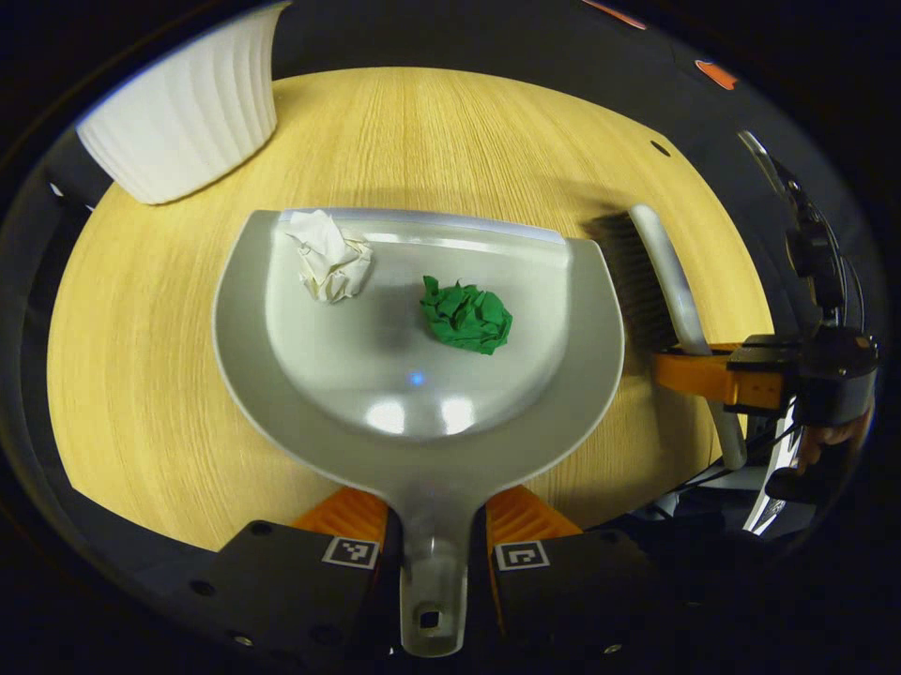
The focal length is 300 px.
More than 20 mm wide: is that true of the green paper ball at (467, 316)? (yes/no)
yes
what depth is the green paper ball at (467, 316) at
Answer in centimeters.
About 14.8 cm.
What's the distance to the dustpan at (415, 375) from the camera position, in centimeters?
About 15.1 cm.
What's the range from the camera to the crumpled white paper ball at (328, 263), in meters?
It's 0.142 m away.
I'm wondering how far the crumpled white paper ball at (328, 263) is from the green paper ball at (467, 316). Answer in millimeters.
Approximately 77 mm.
